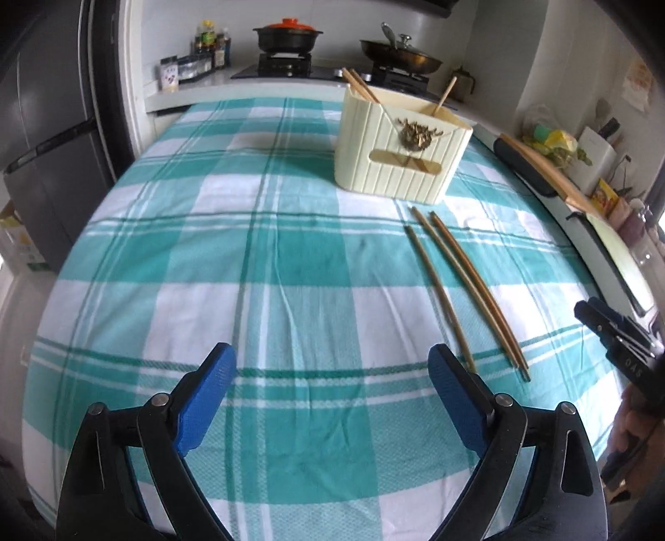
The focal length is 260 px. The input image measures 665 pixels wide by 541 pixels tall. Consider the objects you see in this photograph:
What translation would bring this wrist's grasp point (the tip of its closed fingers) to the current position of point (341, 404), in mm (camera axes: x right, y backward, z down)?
(8, -35, 56)

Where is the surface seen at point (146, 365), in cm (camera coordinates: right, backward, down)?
(-14.4, -15.5, 7.0)

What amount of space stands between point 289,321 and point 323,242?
96mm

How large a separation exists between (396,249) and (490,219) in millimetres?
213

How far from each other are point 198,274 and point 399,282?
189mm

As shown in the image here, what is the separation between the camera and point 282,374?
0.569ft

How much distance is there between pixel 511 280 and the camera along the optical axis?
0.272 meters

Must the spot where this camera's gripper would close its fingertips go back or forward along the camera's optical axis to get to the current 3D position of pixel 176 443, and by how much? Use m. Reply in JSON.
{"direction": "back", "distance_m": 0.076}

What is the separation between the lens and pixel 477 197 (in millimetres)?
386

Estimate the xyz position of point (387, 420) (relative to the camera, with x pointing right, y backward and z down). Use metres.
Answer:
(0.041, -0.161, 0.104)

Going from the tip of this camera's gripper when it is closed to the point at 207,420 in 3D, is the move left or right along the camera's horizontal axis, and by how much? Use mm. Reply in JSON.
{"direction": "left", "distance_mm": 47}

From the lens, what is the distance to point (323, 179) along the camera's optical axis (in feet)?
1.098

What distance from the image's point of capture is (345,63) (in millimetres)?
888

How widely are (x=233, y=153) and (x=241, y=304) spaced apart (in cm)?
27.7

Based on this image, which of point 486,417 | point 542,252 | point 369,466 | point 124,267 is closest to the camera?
point 486,417

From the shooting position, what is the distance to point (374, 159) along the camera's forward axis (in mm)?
288

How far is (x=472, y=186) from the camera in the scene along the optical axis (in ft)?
1.350

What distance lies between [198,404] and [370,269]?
0.199 m

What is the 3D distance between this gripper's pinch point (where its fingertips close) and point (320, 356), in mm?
62

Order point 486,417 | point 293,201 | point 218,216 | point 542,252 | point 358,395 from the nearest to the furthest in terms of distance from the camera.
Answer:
point 486,417 < point 358,395 < point 218,216 < point 293,201 < point 542,252

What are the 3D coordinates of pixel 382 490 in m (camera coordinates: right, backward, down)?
(0.035, -0.126, 0.146)

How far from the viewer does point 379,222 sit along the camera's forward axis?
0.292m

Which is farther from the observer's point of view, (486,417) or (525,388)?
(525,388)

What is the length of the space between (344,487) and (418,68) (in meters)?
1.060

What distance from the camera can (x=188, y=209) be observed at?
0.872 feet

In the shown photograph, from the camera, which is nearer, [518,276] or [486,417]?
[486,417]

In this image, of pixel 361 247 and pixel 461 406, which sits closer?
pixel 461 406
